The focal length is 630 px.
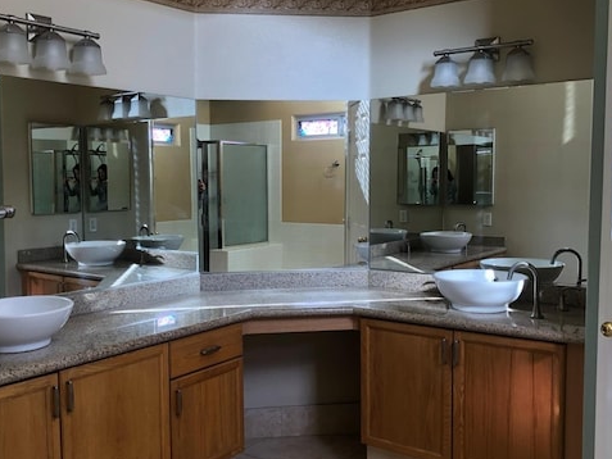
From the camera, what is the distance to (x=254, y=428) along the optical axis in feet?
11.9

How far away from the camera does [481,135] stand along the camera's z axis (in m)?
3.21

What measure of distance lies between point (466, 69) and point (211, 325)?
181cm

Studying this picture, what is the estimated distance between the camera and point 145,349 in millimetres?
2451

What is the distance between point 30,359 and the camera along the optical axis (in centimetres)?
210

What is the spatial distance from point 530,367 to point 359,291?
3.52 ft

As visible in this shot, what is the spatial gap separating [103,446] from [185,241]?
1338 mm

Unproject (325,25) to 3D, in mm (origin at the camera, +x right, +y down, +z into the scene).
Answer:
(104, -1120, 3466)

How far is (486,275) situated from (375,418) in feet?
2.94

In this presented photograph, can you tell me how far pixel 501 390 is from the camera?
265cm

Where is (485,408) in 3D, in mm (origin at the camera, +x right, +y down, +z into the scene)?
(767, 765, 2701)

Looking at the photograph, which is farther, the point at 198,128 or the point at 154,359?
the point at 198,128

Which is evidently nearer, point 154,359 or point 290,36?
point 154,359

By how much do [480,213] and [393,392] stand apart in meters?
1.01

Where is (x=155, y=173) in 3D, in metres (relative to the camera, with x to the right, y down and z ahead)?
(-0.78, -0.29, 3.25)

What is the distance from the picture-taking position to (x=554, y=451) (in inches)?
100.0

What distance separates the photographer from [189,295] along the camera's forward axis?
3358 millimetres

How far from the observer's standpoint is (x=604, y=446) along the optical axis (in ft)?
7.08

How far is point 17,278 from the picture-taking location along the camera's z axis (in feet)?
8.52

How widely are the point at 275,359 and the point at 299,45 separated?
1773 mm

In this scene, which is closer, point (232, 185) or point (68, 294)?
point (68, 294)
